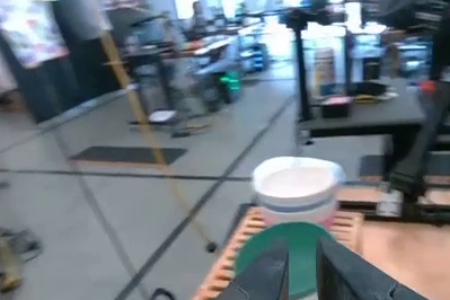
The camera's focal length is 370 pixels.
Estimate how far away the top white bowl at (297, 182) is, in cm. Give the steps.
Real size ≈ 17.0 cm
Edges: (253, 182), (343, 179)
Size in pixels = sqrt((343 - 253)^2 + (182 - 179)^2) = 90 px
Distance = focal length * real size / size in pixels = 370 * 17.0 / 90 = 69.9 cm
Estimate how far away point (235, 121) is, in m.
4.505
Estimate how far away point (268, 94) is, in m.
5.328
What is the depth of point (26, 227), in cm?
286.4
